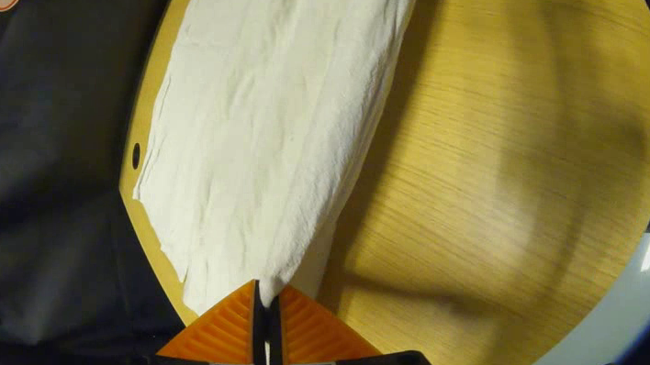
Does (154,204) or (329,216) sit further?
(154,204)

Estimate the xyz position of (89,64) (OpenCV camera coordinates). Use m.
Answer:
(-0.446, -0.258, 0.389)

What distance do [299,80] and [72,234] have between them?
64.7cm

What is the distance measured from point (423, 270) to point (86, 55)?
0.639 m

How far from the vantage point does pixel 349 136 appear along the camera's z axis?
0.425 feet

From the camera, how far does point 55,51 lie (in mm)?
312

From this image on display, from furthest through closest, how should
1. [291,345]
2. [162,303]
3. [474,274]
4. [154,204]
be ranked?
[162,303] → [154,204] → [474,274] → [291,345]

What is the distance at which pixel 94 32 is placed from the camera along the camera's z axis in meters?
0.361

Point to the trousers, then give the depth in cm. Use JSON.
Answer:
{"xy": [282, 83], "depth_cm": 19.0}

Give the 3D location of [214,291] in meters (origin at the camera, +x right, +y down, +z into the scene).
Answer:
(-0.098, 0.118, 0.244)

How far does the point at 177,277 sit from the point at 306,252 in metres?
0.274

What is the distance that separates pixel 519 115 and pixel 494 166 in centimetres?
2.7

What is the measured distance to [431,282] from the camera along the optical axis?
0.128 metres

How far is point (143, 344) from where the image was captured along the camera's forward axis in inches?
19.70

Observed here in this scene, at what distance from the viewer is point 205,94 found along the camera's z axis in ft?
0.922

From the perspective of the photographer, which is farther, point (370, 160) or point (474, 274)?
point (370, 160)

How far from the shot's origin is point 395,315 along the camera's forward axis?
13.8 cm

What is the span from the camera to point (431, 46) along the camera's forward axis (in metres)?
0.127
